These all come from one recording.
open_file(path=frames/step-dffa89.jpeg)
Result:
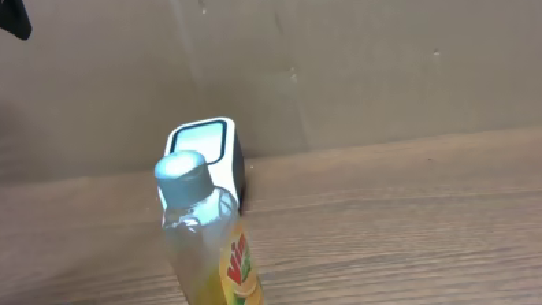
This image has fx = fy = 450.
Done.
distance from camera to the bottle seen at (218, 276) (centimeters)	28
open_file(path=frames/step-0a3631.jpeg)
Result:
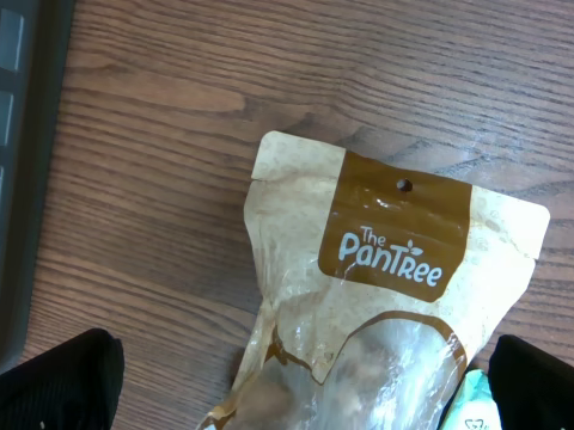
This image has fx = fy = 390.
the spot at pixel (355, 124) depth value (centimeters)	21
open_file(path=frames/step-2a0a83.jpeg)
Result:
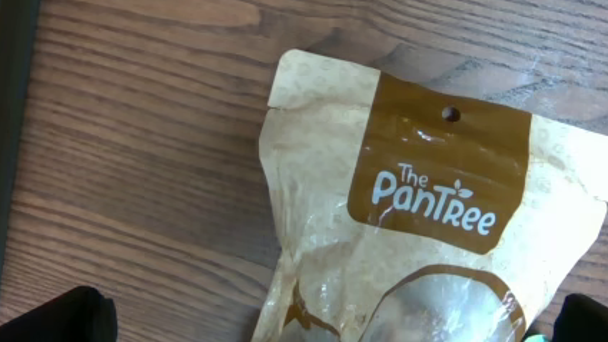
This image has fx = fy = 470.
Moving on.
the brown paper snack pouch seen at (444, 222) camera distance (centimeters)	18
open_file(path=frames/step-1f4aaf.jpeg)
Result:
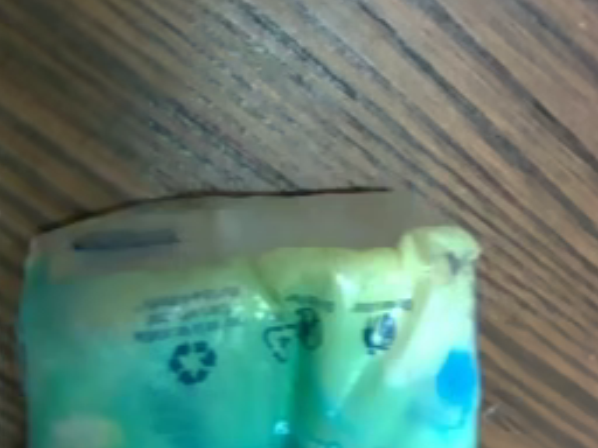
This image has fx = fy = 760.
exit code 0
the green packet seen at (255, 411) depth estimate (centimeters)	8
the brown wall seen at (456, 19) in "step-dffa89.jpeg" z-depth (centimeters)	52
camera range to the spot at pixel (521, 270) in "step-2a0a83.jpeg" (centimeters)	20
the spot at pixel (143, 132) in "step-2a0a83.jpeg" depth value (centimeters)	24
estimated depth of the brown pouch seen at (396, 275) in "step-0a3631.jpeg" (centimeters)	18
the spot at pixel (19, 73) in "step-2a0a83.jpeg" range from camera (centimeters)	23
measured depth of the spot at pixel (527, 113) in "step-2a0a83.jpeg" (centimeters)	20
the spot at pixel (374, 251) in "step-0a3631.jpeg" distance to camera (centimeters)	18
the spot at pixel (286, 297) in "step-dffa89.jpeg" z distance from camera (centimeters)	38
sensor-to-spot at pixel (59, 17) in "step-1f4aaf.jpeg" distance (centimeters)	9
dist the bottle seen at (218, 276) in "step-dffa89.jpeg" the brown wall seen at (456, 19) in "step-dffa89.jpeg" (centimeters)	43
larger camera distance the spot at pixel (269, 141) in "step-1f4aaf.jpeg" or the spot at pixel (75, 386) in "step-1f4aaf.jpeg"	spot at pixel (269, 141) in "step-1f4aaf.jpeg"
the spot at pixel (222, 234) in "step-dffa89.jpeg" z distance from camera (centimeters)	27
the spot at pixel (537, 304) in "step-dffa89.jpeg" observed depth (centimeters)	30
